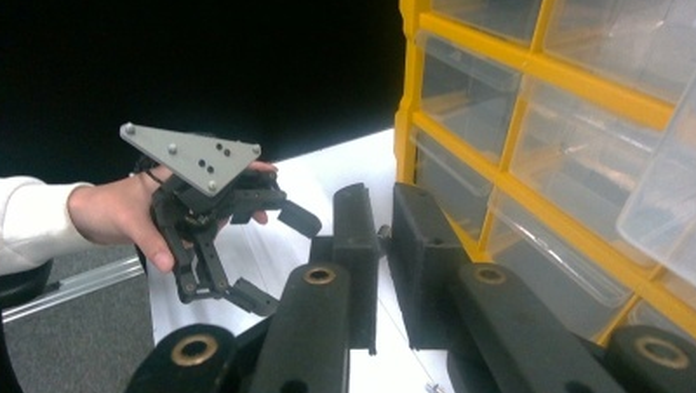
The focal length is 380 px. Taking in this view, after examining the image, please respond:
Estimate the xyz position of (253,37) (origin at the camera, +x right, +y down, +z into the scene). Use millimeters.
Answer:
(-167, -280, 663)

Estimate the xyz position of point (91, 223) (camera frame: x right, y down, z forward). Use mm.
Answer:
(-205, 22, 298)

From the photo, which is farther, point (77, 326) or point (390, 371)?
point (77, 326)

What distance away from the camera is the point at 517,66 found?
254 mm

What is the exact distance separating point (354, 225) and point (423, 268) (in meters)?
0.020

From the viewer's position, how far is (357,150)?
547 millimetres

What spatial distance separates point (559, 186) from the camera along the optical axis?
26.2 cm

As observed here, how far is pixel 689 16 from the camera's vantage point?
171 mm

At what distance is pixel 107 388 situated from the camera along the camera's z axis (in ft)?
3.152

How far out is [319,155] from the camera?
21.32 inches

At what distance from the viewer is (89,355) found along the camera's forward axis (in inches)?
40.44

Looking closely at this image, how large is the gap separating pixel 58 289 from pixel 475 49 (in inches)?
56.38

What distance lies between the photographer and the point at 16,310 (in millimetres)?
1141

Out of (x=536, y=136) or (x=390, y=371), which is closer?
(x=536, y=136)

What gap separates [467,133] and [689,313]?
0.194 metres

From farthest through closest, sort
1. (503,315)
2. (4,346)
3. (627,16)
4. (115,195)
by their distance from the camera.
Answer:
1. (4,346)
2. (115,195)
3. (627,16)
4. (503,315)

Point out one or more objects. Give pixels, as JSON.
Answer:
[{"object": "small screw", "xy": [381, 228]}]

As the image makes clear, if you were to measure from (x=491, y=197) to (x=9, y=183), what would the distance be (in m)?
0.401
